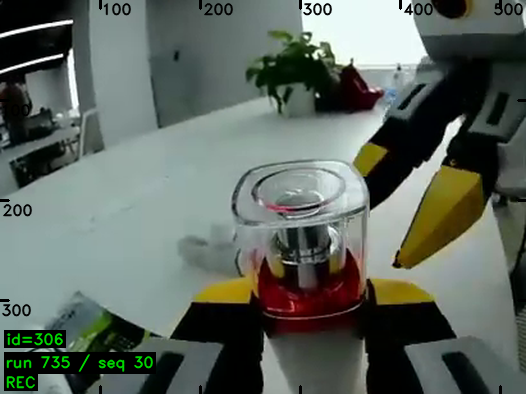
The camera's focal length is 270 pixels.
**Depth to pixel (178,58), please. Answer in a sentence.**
Looking through the camera, pixel (178,58) is about 3.06 meters away.

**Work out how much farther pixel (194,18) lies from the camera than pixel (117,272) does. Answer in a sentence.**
Subtracting the depth of pixel (117,272) from that of pixel (194,18) gives 2.40 meters.

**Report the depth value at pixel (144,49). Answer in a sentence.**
From the lens, pixel (144,49) is about 2.51 meters away.

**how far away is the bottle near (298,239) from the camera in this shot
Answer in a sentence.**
The bottle near (298,239) lies at roughly 0.07 meters from the camera.

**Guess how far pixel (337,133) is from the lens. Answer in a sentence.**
The distance from the camera to pixel (337,133) is 0.74 meters.

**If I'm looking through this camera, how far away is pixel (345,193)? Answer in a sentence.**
Pixel (345,193) appears at a camera distance of 0.08 meters.

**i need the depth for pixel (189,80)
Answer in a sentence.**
From the lens, pixel (189,80) is about 3.10 meters away.

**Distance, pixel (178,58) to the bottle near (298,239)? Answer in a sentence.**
Measured point to point, pixel (178,58) and the bottle near (298,239) are 3.64 meters apart.

